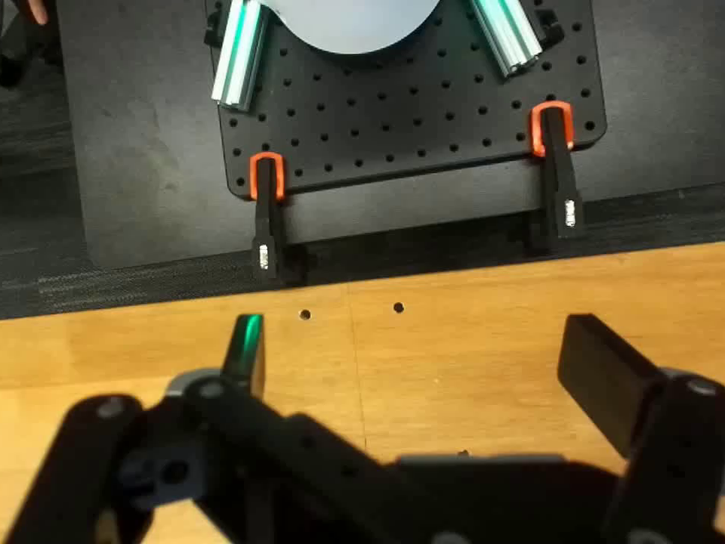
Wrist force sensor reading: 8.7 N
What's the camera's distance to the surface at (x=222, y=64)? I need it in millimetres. 457 mm
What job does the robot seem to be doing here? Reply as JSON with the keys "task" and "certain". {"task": "unclear; the empty gripper is held over a wooden surface near a clamped-down plate", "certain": false}
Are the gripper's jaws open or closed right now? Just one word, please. Open
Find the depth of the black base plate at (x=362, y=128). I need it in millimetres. 460 mm
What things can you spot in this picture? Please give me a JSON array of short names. ["black perforated plate", "two black and orange clamps", "two metal rails", "round pale grey object", "dark tabletop", "wooden surface", "black robot gripper"]
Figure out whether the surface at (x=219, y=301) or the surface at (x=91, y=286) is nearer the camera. The surface at (x=219, y=301)
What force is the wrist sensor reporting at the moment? The wrist sensor is reporting a force of 8.7 N.
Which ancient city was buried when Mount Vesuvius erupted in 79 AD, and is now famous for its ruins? Pompeii
